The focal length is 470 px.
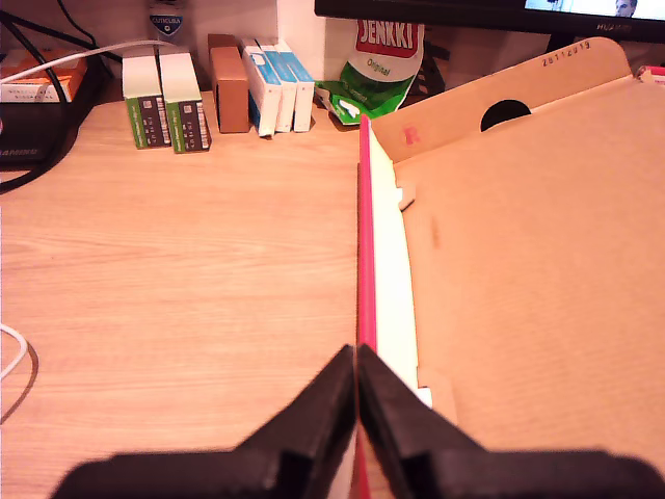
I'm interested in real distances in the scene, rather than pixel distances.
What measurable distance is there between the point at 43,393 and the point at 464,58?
1.827ft

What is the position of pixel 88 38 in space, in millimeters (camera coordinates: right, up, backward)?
(-282, 244, -522)

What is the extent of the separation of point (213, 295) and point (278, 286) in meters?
0.043

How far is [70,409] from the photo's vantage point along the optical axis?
240mm

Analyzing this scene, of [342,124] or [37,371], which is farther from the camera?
[342,124]

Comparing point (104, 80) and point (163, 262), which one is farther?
point (104, 80)

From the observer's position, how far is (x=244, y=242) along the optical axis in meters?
0.352

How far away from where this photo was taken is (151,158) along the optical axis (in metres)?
0.439

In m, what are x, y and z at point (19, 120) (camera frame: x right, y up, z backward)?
(-0.295, 0.126, -0.427)

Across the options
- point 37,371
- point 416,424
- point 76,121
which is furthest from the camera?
point 76,121

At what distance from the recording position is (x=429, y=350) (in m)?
0.244

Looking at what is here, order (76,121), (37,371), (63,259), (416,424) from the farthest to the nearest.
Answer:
(76,121)
(63,259)
(37,371)
(416,424)

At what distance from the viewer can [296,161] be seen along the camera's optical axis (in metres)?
0.452

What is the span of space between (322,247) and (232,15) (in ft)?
1.123

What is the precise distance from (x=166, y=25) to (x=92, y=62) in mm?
90

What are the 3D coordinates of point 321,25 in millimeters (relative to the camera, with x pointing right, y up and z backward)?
(-26, 270, -545)

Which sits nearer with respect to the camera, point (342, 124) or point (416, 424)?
point (416, 424)

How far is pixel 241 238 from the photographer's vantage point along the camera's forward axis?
35.6 centimetres

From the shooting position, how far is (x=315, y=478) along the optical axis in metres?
0.075

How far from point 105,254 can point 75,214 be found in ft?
0.197

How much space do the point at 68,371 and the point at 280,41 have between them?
445mm

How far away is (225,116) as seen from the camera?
478 millimetres

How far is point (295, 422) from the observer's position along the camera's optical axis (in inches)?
3.49
